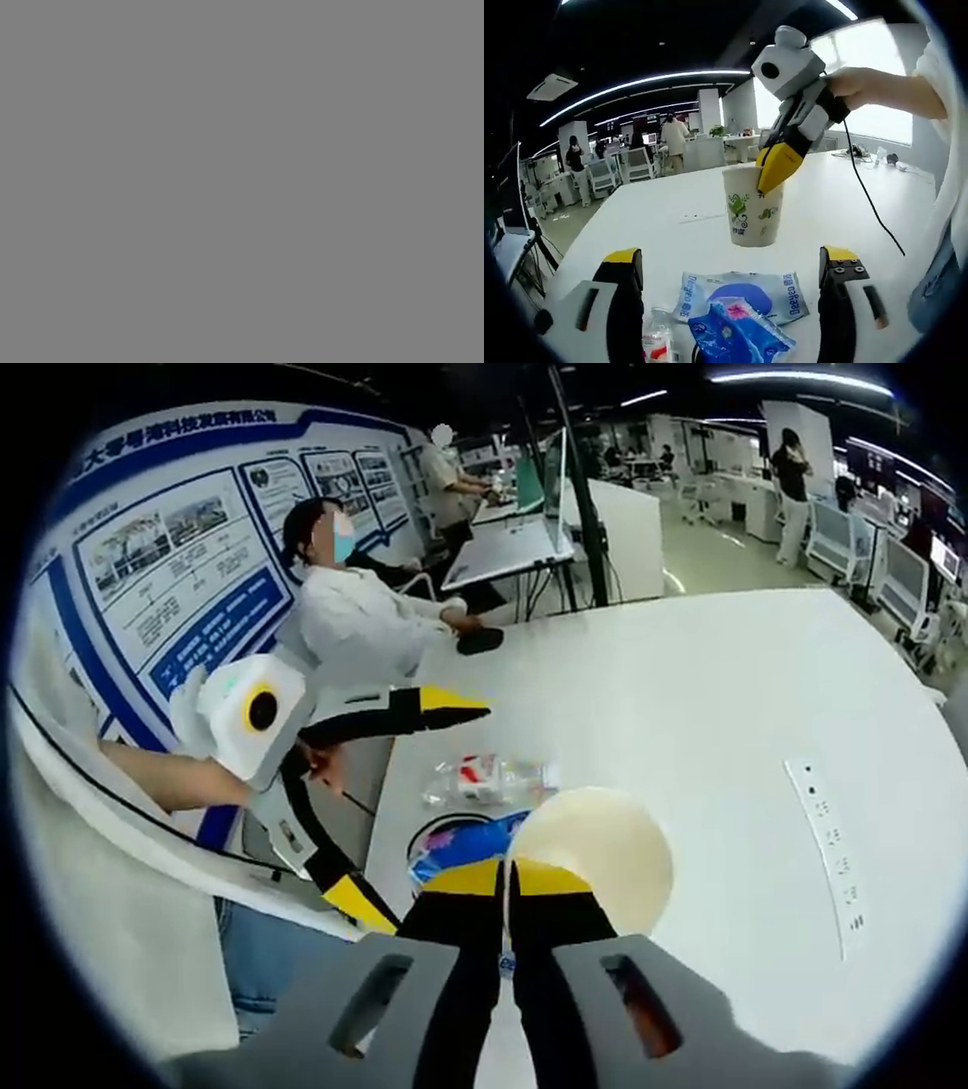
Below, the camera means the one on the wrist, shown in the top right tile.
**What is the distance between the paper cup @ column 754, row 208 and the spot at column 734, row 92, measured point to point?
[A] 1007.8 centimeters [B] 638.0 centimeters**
[B]

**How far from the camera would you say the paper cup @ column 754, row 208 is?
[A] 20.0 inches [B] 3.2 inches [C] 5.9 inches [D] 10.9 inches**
[C]

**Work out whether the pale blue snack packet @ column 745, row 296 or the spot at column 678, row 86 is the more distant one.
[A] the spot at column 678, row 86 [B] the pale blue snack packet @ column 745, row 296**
[A]

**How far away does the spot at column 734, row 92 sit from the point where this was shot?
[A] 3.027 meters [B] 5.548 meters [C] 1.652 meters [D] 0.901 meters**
[B]

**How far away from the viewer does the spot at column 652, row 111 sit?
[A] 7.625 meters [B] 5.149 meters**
[B]

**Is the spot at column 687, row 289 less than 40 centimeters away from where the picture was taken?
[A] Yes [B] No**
[A]

